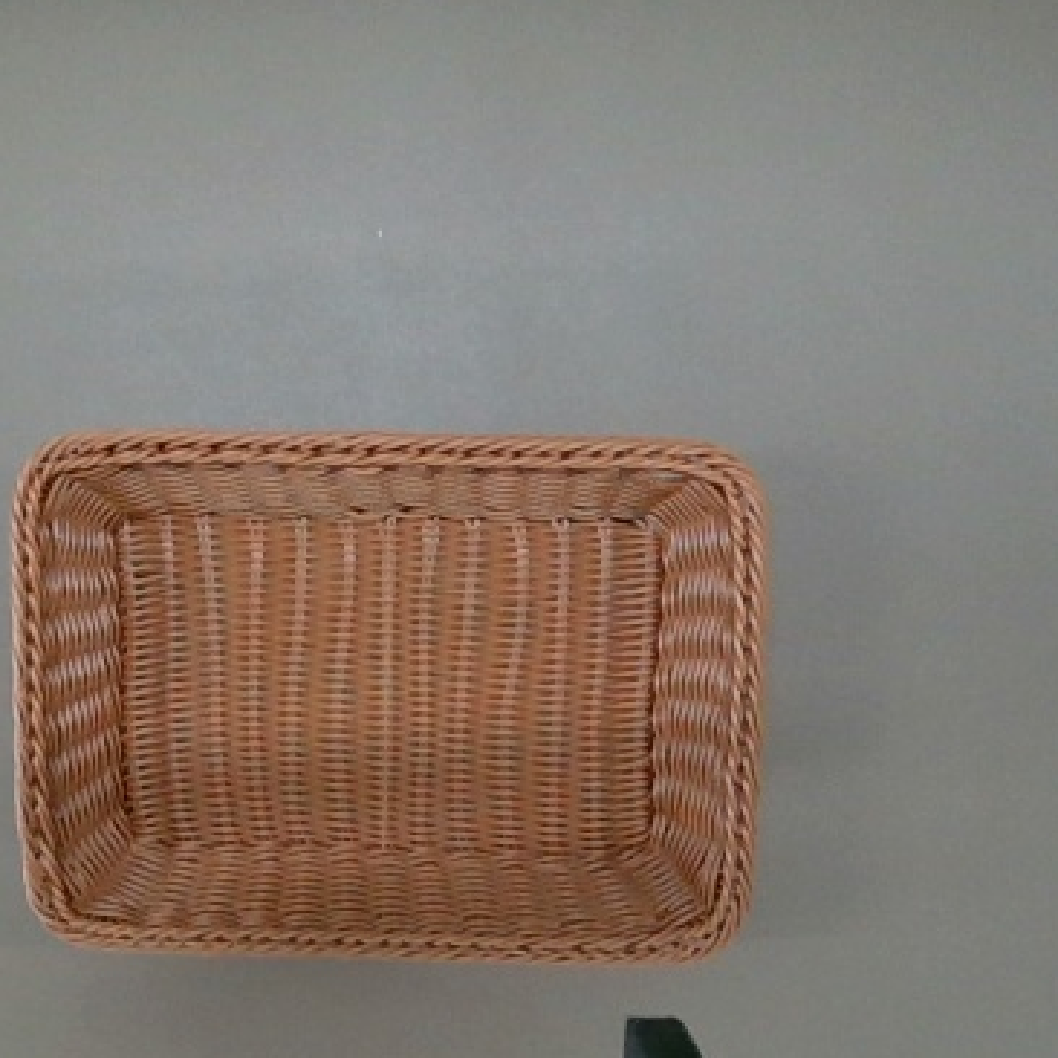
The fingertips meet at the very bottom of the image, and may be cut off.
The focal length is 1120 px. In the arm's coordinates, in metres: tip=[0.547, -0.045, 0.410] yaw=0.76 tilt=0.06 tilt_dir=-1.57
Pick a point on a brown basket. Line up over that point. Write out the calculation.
Brown basket: at (368, 692)
Where the gripper would land: (381, 635)
Error right in the image: about -0.007 m
Error up in the image: about -0.029 m
Image right, in the arm's axes = (cos(yaw), sin(yaw)) = (cos(0.76), sin(0.76)) = (0.725, 0.689)
Image up, in the arm's axes = (-sin(yaw), cos(yaw)) = (-0.689, 0.725)
Move = error right * image right + error up * image up = -0.007 * (0.725, 0.689) + (-0.029) * (-0.689, 0.725) = (0.015, -0.026) m
Target = tip + move = (0.547, -0.045) + (0.015, -0.026) = (0.562, -0.071) m
Length of the move = sqrt(0.015^2 + (-0.026)^2) = 0.030 m
Already lined up (within 0.02 m)? 0.030 >= 0.02, so no
